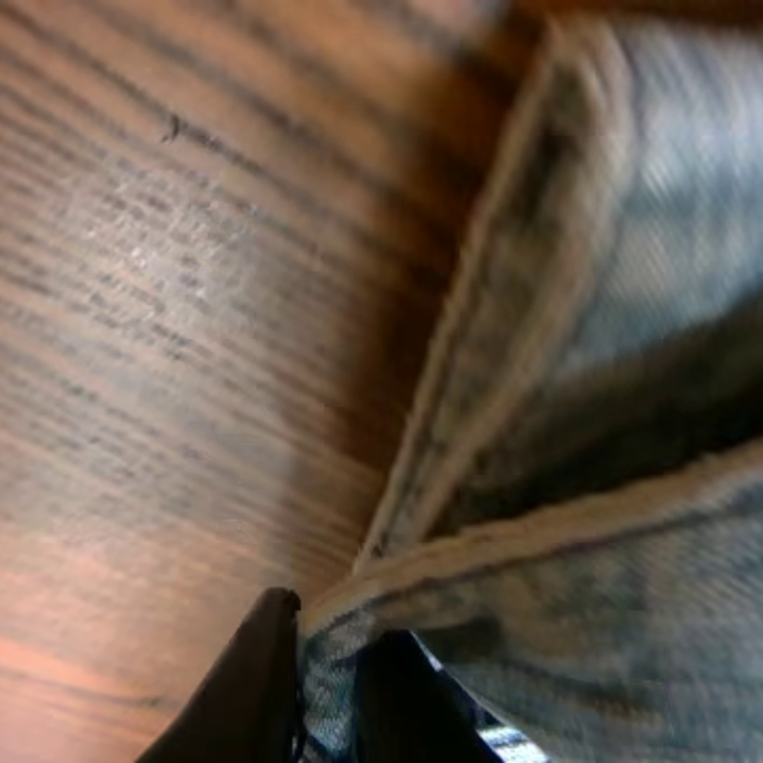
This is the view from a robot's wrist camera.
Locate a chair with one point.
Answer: no chair in this image
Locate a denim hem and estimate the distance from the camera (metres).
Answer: column 643, row 499, 0.095 m
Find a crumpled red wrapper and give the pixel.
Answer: crumpled red wrapper not found
